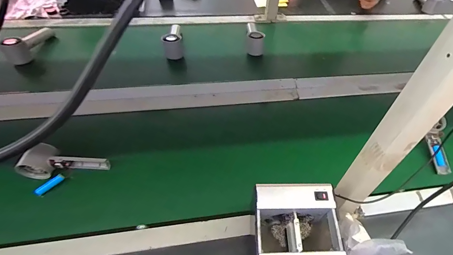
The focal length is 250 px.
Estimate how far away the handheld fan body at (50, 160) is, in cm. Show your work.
Edge pixels: (27, 150), (108, 170)
Physical size ≈ 17.4 cm
Size in the image = √((108 - 27)² + (170 - 150)²) = 83 px
Distance from the camera = focal length · physical size / size in the image = 250 · 17.4 / 83 = 52.4 cm
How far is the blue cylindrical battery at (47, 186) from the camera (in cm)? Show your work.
Edge pixels: (35, 194), (63, 175)
Physical size ≈ 6.8 cm
Size in the image = √((63 - 35)² + (194 - 175)²) = 34 px
Distance from the camera = focal length · physical size / size in the image = 250 · 6.8 / 34 = 50.0 cm
